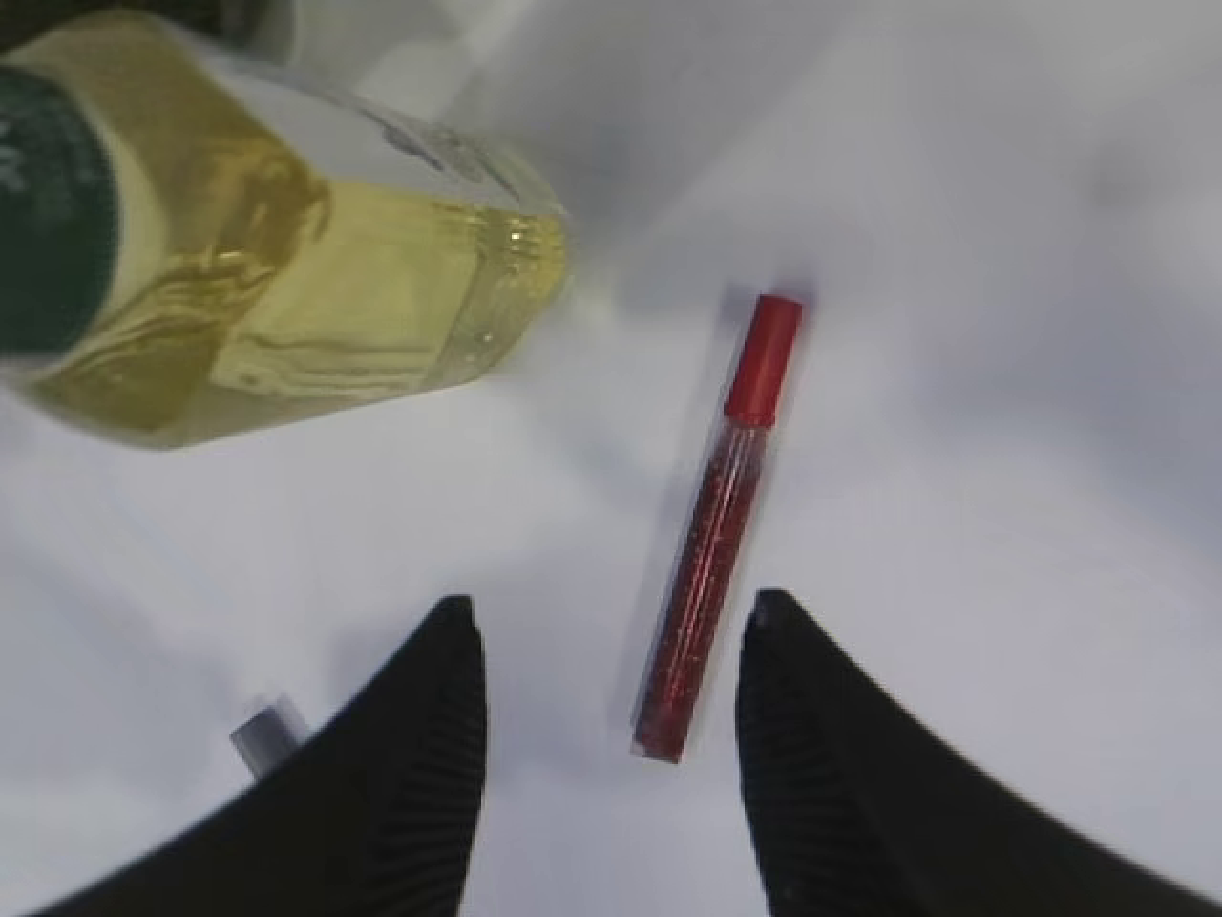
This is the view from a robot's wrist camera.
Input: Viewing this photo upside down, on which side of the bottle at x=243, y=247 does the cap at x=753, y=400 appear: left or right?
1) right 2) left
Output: 2) left
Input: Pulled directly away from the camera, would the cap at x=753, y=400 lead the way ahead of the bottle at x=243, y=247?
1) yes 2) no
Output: 1) yes
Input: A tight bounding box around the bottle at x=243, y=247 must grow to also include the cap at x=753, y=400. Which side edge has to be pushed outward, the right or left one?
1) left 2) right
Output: 2) right
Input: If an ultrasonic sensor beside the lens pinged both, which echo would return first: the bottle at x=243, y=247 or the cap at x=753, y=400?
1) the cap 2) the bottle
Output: 2) the bottle
